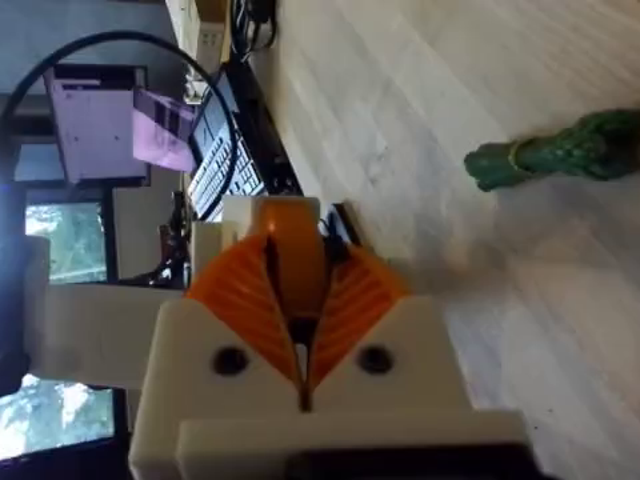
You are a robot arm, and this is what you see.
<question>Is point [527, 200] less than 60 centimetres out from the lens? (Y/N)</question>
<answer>Y</answer>
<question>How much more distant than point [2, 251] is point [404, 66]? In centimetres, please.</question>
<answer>15.5</answer>
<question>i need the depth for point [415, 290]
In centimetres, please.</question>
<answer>41.6</answer>
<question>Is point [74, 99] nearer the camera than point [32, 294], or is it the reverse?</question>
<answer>point [32, 294]</answer>
